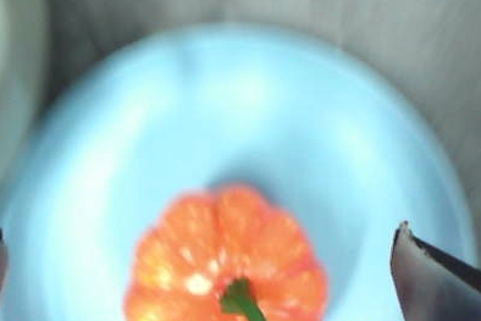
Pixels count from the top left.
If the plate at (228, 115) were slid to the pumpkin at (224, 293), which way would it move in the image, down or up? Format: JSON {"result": "down"}
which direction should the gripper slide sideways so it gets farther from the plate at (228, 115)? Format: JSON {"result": "left"}
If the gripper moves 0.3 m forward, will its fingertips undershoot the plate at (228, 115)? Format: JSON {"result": false}
